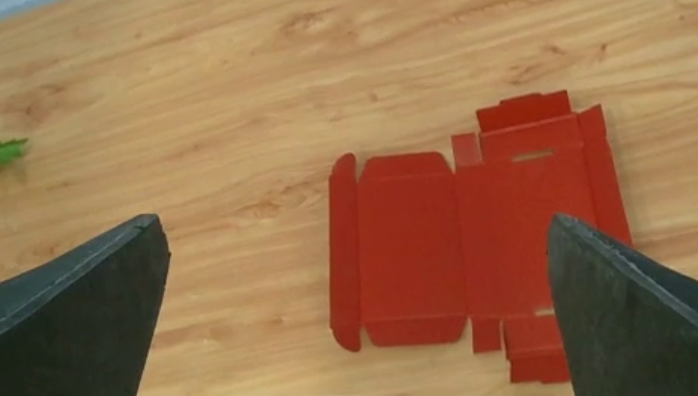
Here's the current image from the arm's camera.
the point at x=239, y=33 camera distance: 65.4 cm
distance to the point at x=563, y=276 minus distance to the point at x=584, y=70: -39.1 cm
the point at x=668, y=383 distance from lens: 9.1 cm
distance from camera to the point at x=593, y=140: 48.6 cm
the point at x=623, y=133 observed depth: 49.7 cm
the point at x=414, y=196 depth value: 52.1 cm
